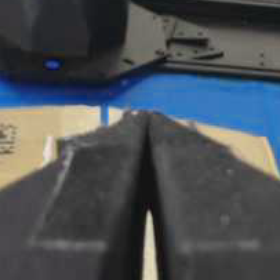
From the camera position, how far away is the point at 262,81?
2.762 ft

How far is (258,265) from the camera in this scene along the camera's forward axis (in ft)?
0.288

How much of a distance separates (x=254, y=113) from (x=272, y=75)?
7.4 centimetres

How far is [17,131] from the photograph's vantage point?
0.500 m

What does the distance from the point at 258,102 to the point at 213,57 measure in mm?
92

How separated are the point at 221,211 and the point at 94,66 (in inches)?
27.36

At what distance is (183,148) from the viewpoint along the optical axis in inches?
4.92

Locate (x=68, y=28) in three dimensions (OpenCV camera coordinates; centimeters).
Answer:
(-6.2, -9.7, 77.6)

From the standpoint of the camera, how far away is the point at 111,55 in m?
0.806

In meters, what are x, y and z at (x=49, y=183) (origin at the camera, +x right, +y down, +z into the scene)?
(-0.012, 0.005, 0.114)

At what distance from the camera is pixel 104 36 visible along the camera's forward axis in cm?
79.9

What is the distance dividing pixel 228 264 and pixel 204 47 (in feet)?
2.673

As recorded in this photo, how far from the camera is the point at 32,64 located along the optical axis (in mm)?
772

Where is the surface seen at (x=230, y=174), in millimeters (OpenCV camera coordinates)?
(11, 4, 111)

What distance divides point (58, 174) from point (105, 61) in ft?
2.256

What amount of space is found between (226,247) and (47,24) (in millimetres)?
701

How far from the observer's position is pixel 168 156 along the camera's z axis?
11.9 centimetres

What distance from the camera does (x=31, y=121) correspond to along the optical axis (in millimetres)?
508
